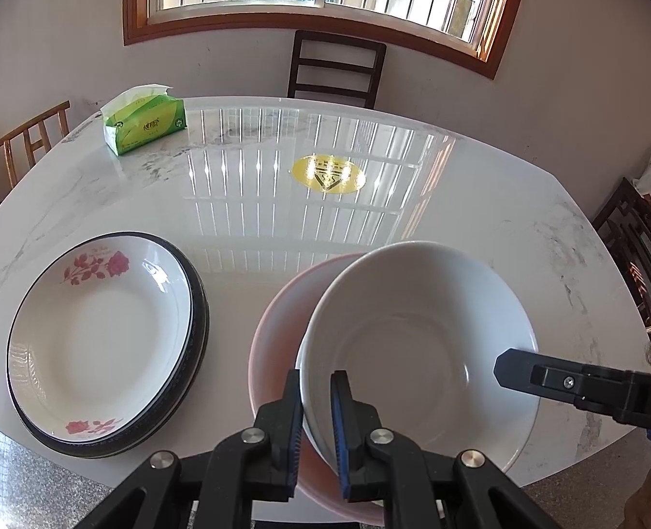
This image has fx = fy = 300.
Operator: Locate the stacked plates and estimate the distance from the camera (centimeters).
Robot: x=104, y=337, 18.1 centimetres
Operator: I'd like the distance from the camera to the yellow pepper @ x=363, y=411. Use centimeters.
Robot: can't see any yellow pepper
Operator: Give the pixel coordinates of a desk.
Robot: x=273, y=197
Operator: Locate the pink bowl with one point.
Robot: x=278, y=323
